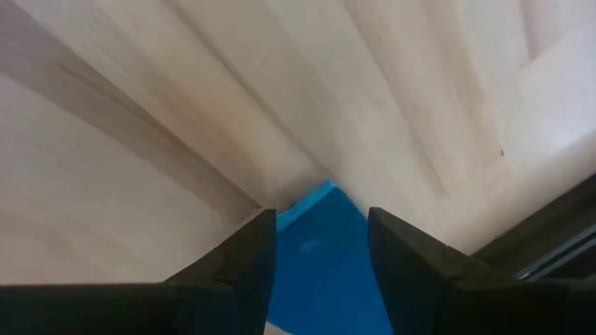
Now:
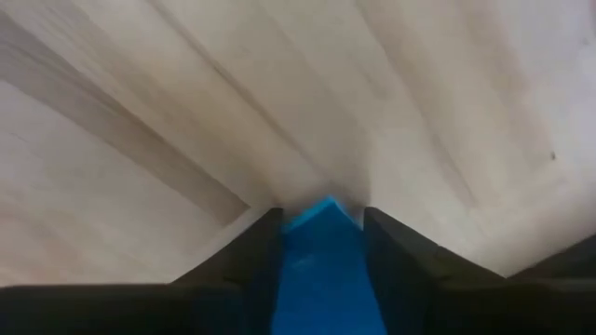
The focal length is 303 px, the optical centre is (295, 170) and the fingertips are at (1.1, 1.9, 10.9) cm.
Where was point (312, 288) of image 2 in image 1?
[316, 274]
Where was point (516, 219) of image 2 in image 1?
[474, 204]
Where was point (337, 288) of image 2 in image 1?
[337, 271]
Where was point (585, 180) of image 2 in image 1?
[524, 171]
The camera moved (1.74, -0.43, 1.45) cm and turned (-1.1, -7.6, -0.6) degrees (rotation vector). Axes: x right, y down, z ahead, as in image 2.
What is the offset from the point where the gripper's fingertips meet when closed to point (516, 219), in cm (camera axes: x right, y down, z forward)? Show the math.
In image 1: (474, 204)
Lens distortion: small
With the camera's turn undone = (474, 204) rotated by (1.1, 7.6, 0.6) degrees = (532, 203)
Parallax in x = 532 − 516 = 16 px
Pixels from centre = 532 − 295 = 237 px
Depth = (focal length × move right − pixels from centre × move ahead) / parallax = (303 × 1.74 − 237 × 1.45) / 16 = (527.22 − 343.65) / 16 = 183.57 / 16 = 11.5 cm
Right of the camera = (x − centre x) × depth / focal length = (516 − 295) × 11.5 / 303 = 8.4 cm
Down from the camera = (y − centre y) × depth / focal length = (219 − 170) × 11.5 / 303 = 1.9 cm
From the fingertips = (right, down, depth) − fingertips = (8.4, 1.9, 11.5) − (1.1, 1.9, 10.9) = (7.3, 0.0, 0.6) cm
Would the fingertips close on that exact spot? no
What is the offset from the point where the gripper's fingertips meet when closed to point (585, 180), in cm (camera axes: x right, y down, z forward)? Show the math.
In image 1: (524, 171)
Lens distortion: small
With the camera's turn undone = (524, 171) rotated by (1.1, 7.6, 0.6) degrees = (595, 168)
Parallax in y = 168 − 180 = -12 px
Pixels from centre = 168 − 170 = -2 px
Depth = (focal length × move down − pixels from centre × move ahead) / parallax = (303 × (-0.43) − (-2) × 1.45) / (-12) = (-130.29 − (-2.9)) / (-12) = -127.39 / (-12) = 10.6 cm
Right of the camera ≈ 10.3 cm
Down from the camera ≈ 0.3 cm
From the fingertips = (right, down, depth) − fingertips = (10.3, 0.3, 10.6) − (1.1, 1.9, 10.9) = (9.2, -1.6, -0.3) cm
Would the fingertips close on that exact spot? no
